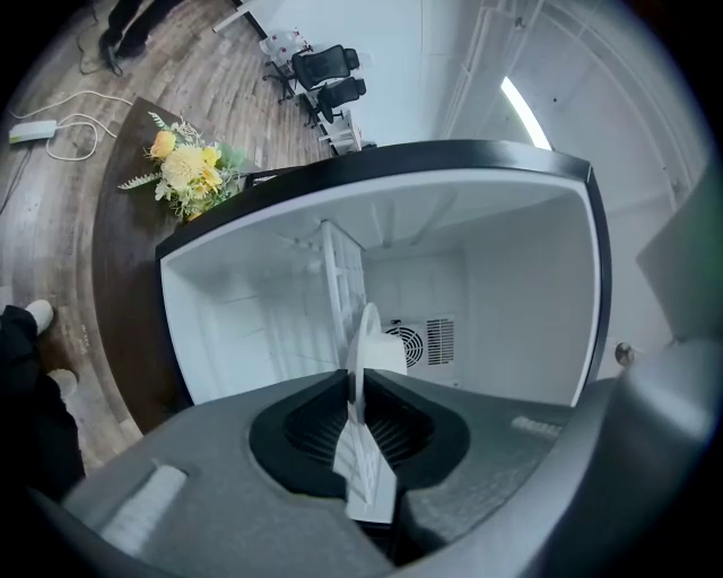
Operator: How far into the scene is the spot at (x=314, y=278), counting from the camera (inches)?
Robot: About 12.7in.
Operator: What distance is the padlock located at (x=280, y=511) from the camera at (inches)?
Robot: Not visible.
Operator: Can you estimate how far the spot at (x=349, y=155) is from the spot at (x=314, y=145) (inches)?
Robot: About 146.9in.
